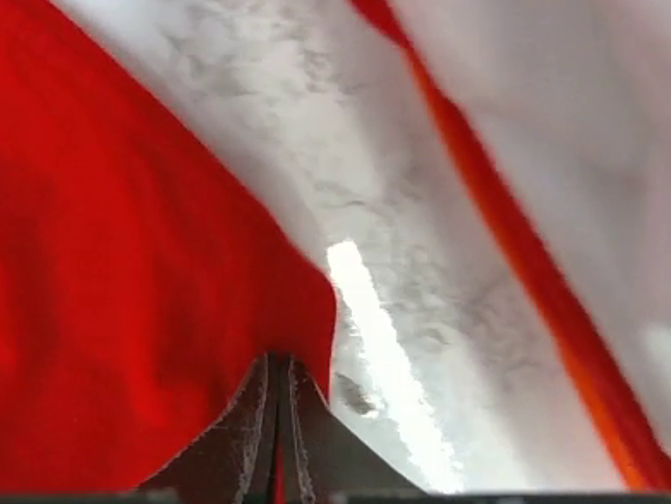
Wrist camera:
Q1. What's the camera's distance to the surface at (512, 6)? Round it.
A1. 7 centimeters

Q2. What's the camera's distance to the surface at (124, 465)? Round it.
A2. 15 centimeters

Q3. What's the camera's distance to the surface at (608, 451)? Round it.
A3. 17 centimeters

